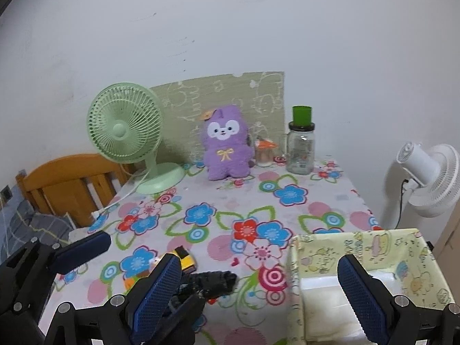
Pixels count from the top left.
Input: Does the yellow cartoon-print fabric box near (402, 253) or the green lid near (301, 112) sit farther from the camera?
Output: The green lid.
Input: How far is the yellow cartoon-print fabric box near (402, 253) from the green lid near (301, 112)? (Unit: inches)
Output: 16.0 inches.
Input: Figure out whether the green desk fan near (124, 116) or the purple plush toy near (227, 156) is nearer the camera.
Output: The green desk fan.
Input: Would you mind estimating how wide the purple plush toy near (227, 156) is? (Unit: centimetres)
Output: 12.5 centimetres.
